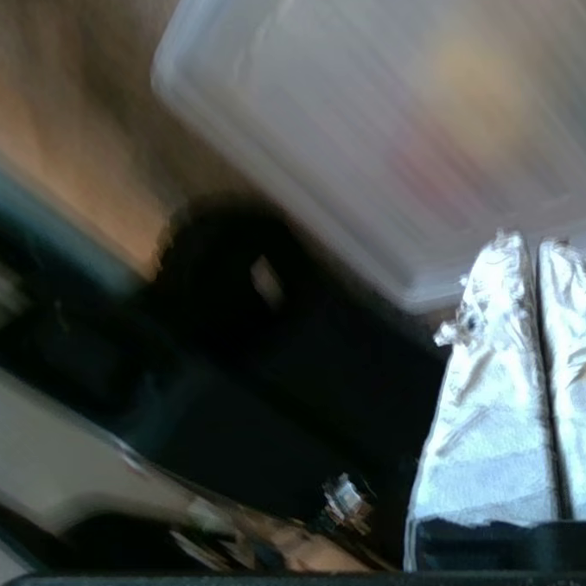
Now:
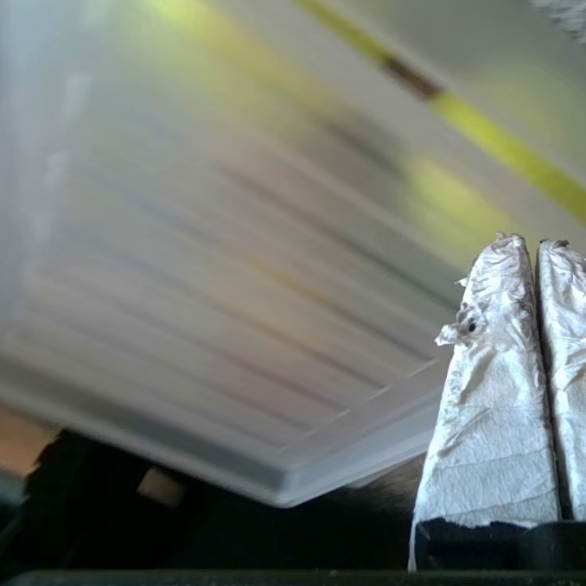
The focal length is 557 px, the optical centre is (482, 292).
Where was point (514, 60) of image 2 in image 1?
out of view
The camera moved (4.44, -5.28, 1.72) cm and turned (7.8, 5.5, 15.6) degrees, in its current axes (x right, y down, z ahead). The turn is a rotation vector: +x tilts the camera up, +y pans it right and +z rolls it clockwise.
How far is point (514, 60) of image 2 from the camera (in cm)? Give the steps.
Match in image 1: out of view, so can't triangulate
Depth ≈ 15.5 cm
